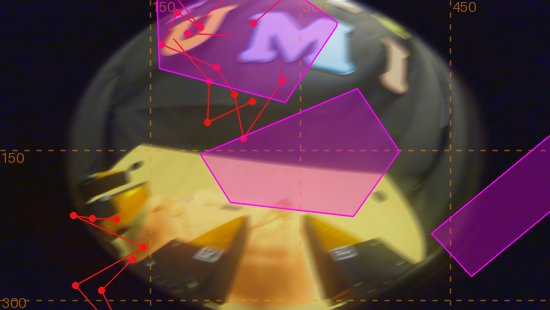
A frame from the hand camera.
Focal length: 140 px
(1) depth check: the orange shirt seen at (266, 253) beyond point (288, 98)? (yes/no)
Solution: no
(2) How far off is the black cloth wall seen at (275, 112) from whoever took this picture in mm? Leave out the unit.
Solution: 372
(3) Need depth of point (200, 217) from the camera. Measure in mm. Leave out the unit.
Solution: 221
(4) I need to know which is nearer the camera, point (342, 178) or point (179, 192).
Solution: point (179, 192)
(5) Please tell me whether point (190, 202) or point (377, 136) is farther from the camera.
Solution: point (377, 136)
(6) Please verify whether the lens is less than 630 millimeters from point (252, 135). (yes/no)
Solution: yes
